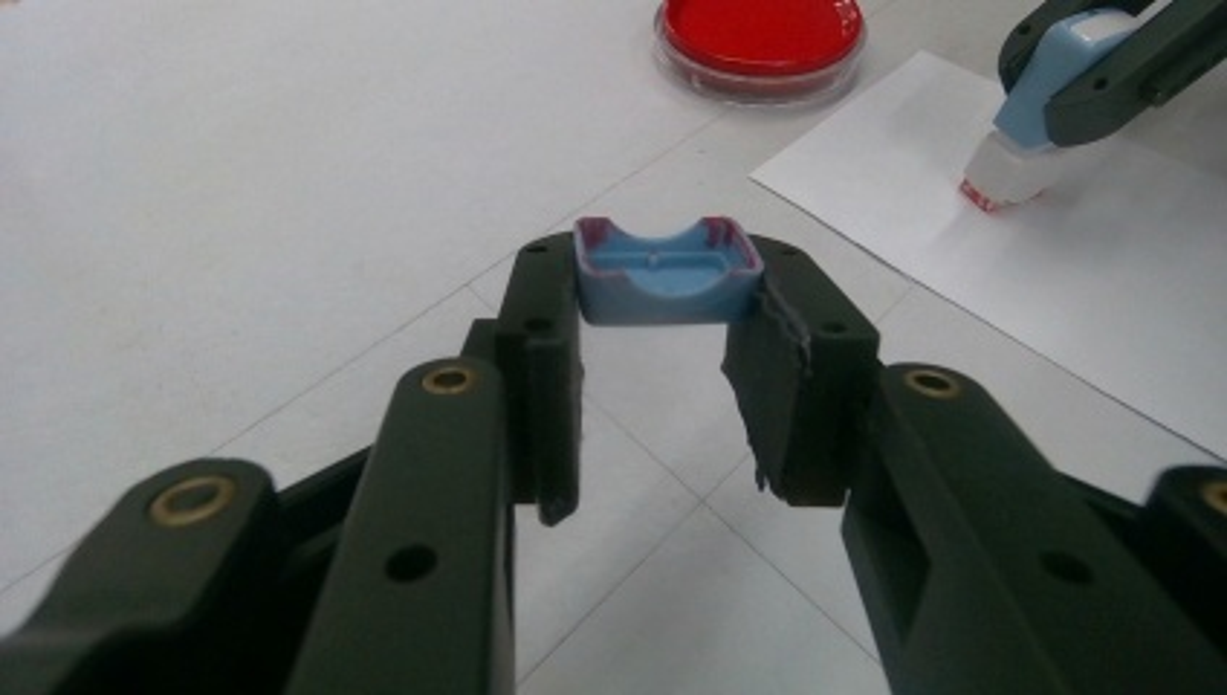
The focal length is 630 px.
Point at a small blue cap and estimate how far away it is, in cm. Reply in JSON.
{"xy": [667, 276], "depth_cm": 8.2}
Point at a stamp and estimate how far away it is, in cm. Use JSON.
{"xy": [1022, 131], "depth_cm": 17.4}
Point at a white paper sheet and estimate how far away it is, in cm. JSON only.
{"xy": [1046, 276], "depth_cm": 18.0}
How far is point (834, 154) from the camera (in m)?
0.21
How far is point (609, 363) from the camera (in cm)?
16.8
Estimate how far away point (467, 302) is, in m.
0.18
